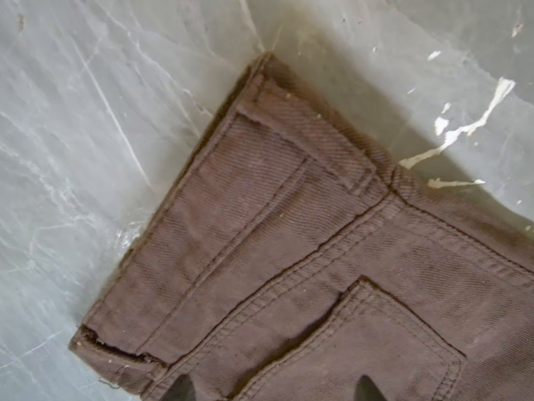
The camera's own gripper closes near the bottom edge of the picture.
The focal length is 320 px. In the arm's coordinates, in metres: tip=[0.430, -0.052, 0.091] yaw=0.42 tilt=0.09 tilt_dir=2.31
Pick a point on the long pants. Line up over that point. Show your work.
Long pants: at (301, 243)
Going straight down, the gripper lands at: (271, 262)
Offset right in the picture ~ 0.015 m
Offset up in the picture ~ 0.011 m
Picture right, in the arm's axes = (cos(yaw), sin(yaw)) = (cos(0.42), sin(0.42)) = (0.913, 0.408)
Picture up, in the arm's axes = (-sin(yaw), cos(yaw)) = (-0.408, 0.913)
Move = offset right * picture right + offset up * picture up = 0.015 * (0.913, 0.408) + 0.011 * (-0.408, 0.913) = (0.009, 0.016) m
Goal = tip + move = (0.430, -0.052) + (0.009, 0.016) = (0.439, -0.036) m
Length of the move = sqrt(0.009**2 + 0.016**2) = 0.018 m
Lined up already (within 0.02 m)? 0.018 < 0.02, so yes
